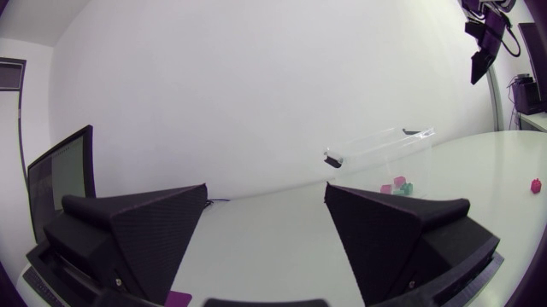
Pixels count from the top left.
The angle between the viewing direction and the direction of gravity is 82°.
